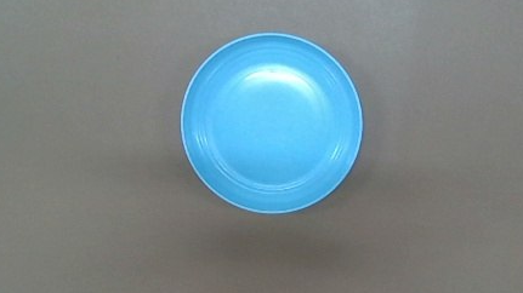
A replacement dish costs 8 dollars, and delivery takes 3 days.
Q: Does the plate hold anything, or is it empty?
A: The plate is empty.
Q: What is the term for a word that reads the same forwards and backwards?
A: Such a word is called a palindrome.
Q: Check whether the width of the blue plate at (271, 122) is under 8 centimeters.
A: No.
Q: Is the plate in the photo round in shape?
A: Yes, the plate is round.
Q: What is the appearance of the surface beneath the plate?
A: The surface is plain and greyish-brown.
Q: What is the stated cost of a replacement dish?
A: The stated cost of a replacement dish is 8 dollars.
